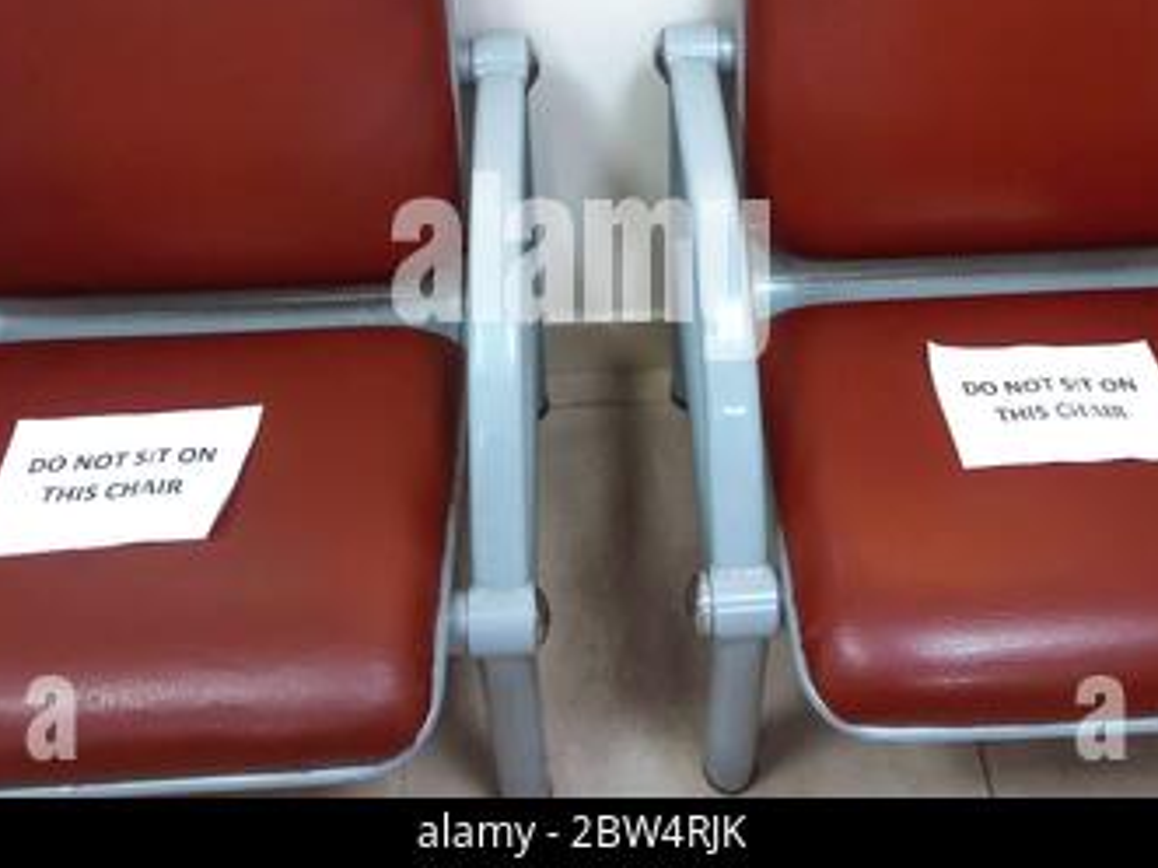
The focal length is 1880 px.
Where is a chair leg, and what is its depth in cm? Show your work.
Pixel: (732, 712)
Edges: (725, 792), (739, 642)
Apparent size = √((739 − 725)² + (792 − 642)²) = 151 px
Physical size ≈ 11.5 cm
Distance = focal length × physical size ÷ apparent size = 1880 × 11.5 ÷ 151 = 143.2 cm
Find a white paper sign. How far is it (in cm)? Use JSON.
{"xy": [113, 481], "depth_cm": 132.4}
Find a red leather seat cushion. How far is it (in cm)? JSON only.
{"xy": [148, 54], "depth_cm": 136.5}
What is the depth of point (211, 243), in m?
1.44
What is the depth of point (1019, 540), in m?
1.26
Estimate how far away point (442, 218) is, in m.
1.46
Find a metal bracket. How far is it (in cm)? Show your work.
Pixel: (498, 621)
Edges: (453, 624), (547, 617)
Apparent size = √((547 − 453)² + (624 − 617)²) = 94 px
Physical size ≈ 6.4 cm
Distance = focal length × physical size ÷ apparent size = 1880 × 6.4 ÷ 94 = 128.0 cm
